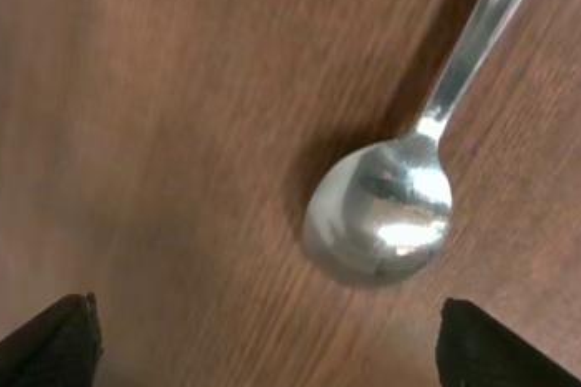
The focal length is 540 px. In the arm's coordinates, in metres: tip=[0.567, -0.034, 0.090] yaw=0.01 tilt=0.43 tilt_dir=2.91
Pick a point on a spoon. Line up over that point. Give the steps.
Spoon: at (379, 208)
Going straight down, the gripper lands at: (364, 171)
Error right in the picture ≈ 0.005 m
Error up in the picture ≈ -0.012 m
Picture right, in the arm's axes = (cos(yaw), sin(yaw)) = (cos(0.01), sin(0.01)) = (1.000, 0.010)
Picture up, in the arm's axes = (-sin(yaw), cos(yaw)) = (-0.010, 1.000)
Move = error right · picture right + error up · picture up = 0.005 · (1.000, 0.010) + (-0.012) · (-0.010, 1.000) = (0.005, -0.012) m
New position = tip + move = (0.567, -0.034) + (0.005, -0.012) = (0.572, -0.046) m
Length of the move = √(0.005² + (-0.012)²) = 0.013 m
Lined up to begin with (within 0.02 m)? 0.013 < 0.02, so yes
